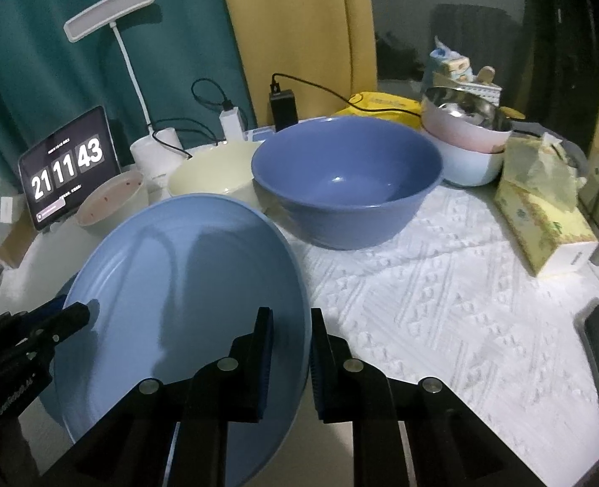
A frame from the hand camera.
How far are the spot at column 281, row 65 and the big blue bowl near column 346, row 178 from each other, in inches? 9.0
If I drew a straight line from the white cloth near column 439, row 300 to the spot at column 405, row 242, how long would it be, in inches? 2.7
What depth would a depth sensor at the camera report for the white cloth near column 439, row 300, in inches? 7.3
